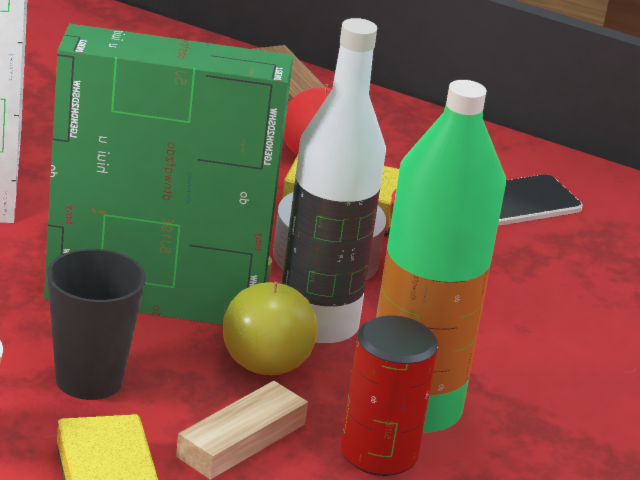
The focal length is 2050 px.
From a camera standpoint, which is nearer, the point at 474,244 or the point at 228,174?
the point at 474,244

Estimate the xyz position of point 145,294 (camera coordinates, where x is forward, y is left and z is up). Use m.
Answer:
(1.859, 0.158, -0.049)

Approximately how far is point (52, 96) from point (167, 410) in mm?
568

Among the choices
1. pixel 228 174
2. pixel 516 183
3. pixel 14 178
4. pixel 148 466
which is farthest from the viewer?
pixel 516 183

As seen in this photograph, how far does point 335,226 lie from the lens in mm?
1799

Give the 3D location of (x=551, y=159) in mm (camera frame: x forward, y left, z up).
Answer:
(2216, -250, 87)

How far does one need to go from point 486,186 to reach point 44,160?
60.2 cm

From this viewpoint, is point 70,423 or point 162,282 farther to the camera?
point 162,282

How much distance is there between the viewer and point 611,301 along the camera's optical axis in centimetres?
198.3

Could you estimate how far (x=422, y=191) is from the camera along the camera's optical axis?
1.651m

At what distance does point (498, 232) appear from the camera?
6.791ft

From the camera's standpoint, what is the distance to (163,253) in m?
1.835

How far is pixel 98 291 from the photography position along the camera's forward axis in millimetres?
1766

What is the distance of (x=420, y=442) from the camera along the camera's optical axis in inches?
67.45

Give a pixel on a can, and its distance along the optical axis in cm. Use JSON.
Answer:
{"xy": [388, 395], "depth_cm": 166.0}

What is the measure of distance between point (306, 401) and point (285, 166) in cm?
44.6

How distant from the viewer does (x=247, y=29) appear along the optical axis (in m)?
2.406

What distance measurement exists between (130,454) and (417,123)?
2.379 feet
